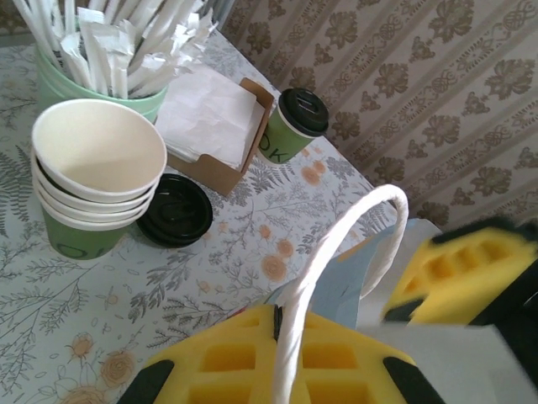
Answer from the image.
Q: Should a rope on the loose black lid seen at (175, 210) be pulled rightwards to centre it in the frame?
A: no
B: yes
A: B
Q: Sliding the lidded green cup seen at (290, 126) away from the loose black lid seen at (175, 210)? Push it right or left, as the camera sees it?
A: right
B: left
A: A
